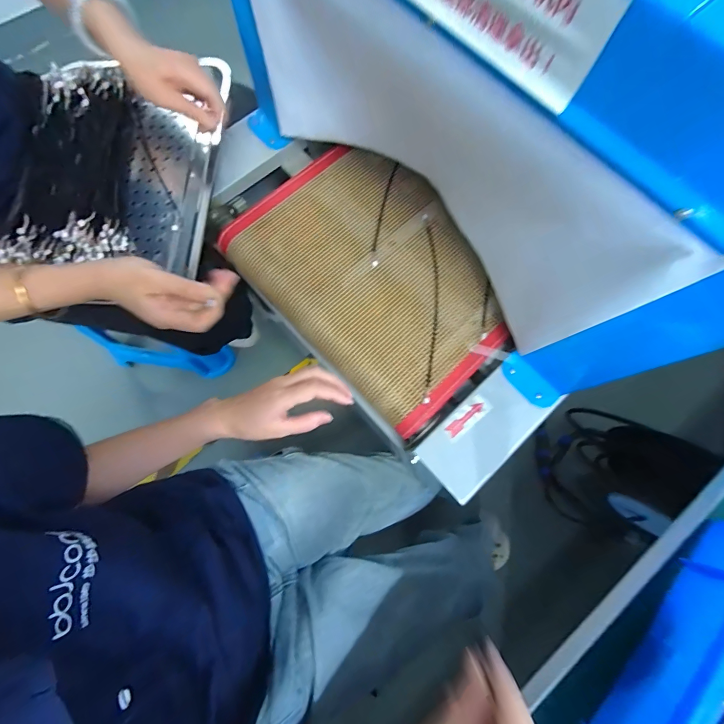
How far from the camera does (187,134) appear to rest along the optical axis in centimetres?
54.1

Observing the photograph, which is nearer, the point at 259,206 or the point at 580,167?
the point at 580,167

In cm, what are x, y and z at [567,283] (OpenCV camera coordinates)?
(19.6, -7.5, 34.4)

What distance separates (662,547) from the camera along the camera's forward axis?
1.035ft

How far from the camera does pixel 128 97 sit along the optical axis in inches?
21.82

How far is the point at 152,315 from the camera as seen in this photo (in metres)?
0.375

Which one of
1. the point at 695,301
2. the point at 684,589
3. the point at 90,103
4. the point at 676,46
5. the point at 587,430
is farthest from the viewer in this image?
the point at 587,430

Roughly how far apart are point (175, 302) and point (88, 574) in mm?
247

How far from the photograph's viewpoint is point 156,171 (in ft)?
1.740

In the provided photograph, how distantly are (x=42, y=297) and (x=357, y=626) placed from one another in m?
0.530

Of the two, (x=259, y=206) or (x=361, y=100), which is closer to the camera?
(x=361, y=100)

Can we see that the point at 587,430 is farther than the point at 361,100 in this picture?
Yes

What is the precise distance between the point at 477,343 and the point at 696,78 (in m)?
0.317

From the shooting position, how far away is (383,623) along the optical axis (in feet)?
1.521

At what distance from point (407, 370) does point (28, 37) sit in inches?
29.53

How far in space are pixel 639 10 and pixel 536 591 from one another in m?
1.014

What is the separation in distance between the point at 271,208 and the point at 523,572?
0.994m

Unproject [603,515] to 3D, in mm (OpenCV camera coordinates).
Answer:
(579, 368, 865)

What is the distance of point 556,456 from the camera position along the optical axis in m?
1.035

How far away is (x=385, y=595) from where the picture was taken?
49.0cm

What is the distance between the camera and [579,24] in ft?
0.660

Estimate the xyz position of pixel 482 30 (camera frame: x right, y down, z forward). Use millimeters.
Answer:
(80, -221, 240)

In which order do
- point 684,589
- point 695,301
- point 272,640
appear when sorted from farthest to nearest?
point 272,640 → point 684,589 → point 695,301
